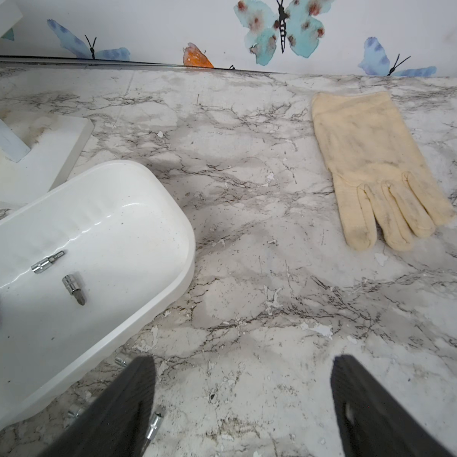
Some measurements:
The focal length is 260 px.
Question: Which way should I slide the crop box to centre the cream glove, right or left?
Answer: Right

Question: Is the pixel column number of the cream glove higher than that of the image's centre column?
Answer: Yes

